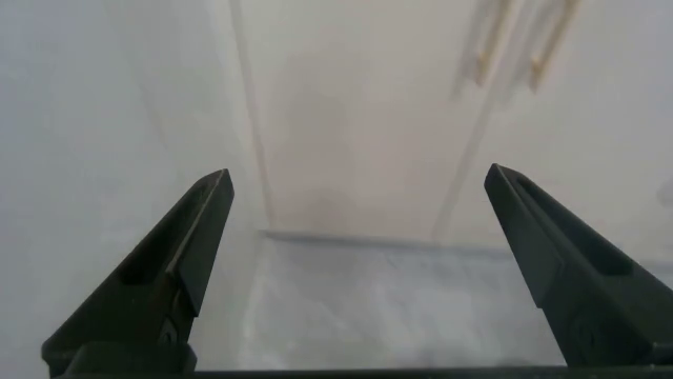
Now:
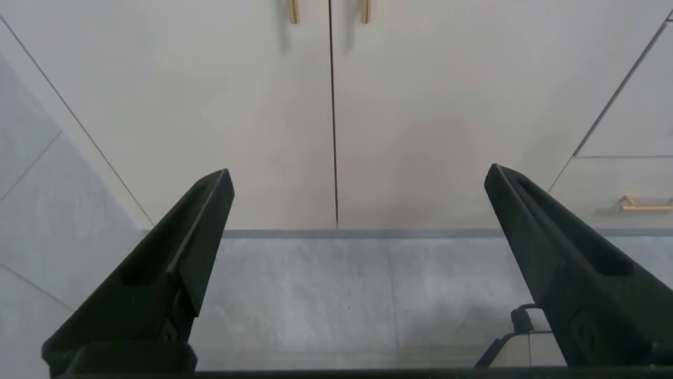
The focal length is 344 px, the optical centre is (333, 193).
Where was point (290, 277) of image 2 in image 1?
[381, 284]
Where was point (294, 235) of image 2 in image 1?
[381, 248]
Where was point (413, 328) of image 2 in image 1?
[489, 336]
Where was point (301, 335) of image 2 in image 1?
[395, 334]
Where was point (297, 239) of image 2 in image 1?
[382, 252]
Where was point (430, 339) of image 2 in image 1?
[504, 346]
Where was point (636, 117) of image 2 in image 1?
out of view
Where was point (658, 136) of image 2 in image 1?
out of view
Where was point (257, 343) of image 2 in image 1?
[358, 338]
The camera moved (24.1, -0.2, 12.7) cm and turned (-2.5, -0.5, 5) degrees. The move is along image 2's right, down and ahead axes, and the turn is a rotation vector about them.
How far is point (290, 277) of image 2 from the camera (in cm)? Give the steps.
In image 1: (381, 284)
Lens distortion: small
With the camera's turn undone = (381, 284) rotated by (2.5, 0.5, -5) degrees = (391, 264)
Disparity in x = 391 − 290 = 101 px
Pixels from centre = 391 − 333 = 58 px
Depth = (focal length × move right − pixels from centre × move ahead) / disparity = (344 × 24.1 − 58 × 12.7) / 101 = (8290.4 − 736.6) / 101 = 7553.8 / 101 = 74.8 cm
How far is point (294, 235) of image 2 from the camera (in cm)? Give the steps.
In image 1: (381, 248)
Lens distortion: small
With the camera's turn undone = (381, 248) rotated by (2.5, 0.5, -5) degrees = (388, 228)
Disparity in x = 388 − 294 = 94 px
Pixels from centre = 388 − 333 = 55 px
Depth = (focal length × move right − pixels from centre × move ahead) / disparity = (344 × 24.1 − 55 × 12.7) / 94 = (8290.4 − 698.5) / 94 = 7591.9 / 94 = 80.8 cm
